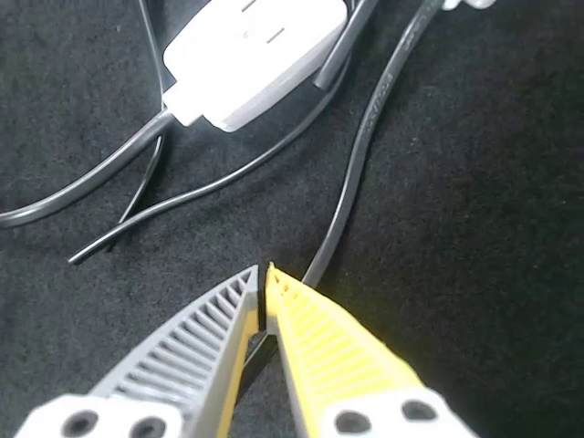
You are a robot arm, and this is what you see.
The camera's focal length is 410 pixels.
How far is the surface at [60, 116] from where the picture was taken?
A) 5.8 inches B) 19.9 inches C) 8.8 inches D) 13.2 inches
A
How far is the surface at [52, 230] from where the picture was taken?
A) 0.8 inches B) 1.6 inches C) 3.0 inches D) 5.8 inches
D
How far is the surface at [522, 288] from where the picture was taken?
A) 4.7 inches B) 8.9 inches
A
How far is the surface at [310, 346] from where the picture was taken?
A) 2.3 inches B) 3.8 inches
B
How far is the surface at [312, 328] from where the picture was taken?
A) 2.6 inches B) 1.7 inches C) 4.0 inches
C
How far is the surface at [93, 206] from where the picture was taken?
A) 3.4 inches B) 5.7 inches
B
